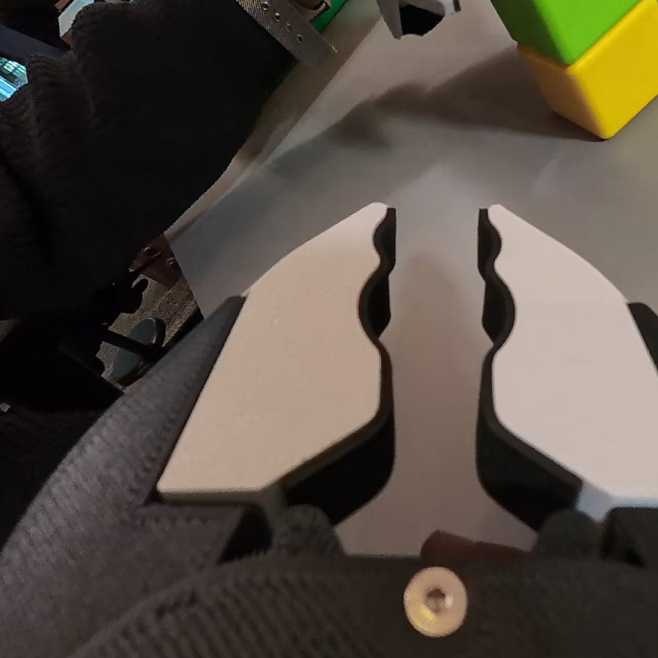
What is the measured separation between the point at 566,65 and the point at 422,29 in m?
0.10

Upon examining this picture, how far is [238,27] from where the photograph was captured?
31.0 centimetres

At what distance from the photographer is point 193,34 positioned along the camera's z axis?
31.5cm

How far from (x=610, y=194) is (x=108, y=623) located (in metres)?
0.19

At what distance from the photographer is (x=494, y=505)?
17.1 cm

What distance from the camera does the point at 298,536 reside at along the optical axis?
65mm

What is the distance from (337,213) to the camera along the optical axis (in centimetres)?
30.4

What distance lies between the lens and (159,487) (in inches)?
2.92

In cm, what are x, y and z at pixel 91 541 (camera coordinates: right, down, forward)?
(-2.5, 2.2, 7.0)

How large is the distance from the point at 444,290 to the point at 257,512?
16.6 cm

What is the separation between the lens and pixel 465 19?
0.30m

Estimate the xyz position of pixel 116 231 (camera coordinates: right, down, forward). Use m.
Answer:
(-0.139, -0.072, 0.392)

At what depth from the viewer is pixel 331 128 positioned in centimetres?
35.8

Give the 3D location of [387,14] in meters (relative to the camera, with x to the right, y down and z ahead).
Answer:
(0.023, -0.126, 0.190)

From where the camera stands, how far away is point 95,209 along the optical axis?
376 mm
